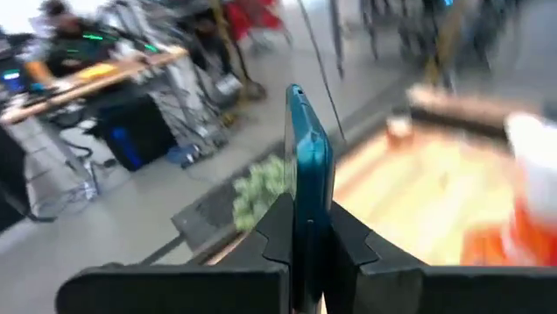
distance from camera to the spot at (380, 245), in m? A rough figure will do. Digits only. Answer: 0.07
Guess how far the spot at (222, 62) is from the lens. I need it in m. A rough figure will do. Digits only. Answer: 2.88
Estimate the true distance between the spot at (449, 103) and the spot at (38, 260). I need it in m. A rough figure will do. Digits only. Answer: 2.53
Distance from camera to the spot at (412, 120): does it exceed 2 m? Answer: no
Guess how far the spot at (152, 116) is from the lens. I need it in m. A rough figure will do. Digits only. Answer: 2.50
